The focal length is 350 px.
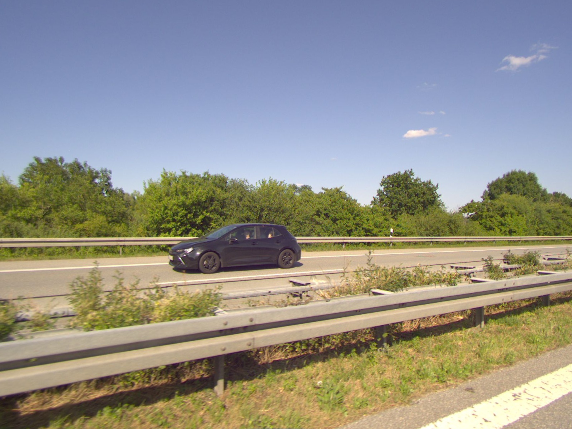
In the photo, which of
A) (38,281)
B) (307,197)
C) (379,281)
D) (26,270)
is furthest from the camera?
(307,197)

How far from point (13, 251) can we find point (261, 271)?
39.6 feet

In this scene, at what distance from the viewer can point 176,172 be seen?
69.9 ft

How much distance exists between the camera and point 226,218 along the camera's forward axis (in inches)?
798

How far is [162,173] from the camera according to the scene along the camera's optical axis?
19888mm

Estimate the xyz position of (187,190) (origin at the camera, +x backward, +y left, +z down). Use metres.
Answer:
(-19.24, 5.44, -1.26)

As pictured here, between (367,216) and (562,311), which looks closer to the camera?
(562,311)

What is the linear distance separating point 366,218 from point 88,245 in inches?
687

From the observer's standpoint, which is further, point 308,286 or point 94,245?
point 94,245

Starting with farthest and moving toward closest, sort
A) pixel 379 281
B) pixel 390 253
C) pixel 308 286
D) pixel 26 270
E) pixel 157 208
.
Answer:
1. pixel 157 208
2. pixel 390 253
3. pixel 26 270
4. pixel 308 286
5. pixel 379 281

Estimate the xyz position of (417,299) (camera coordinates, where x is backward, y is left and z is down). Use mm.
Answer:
(-3948, -1458, 904)

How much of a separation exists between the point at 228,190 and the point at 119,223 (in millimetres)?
6488

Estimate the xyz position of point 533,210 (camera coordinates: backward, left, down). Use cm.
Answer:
(-3838, -2652, -41)

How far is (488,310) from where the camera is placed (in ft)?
19.3

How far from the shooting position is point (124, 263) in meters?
11.4

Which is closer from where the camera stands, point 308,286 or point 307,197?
point 308,286

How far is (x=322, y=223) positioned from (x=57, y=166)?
20232 mm

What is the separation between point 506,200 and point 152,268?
1464 inches

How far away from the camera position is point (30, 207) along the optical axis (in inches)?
692

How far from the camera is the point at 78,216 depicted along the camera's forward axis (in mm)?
17331

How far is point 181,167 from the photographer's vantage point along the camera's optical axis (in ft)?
69.6

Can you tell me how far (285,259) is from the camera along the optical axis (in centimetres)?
1144

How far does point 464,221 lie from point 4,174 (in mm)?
34630
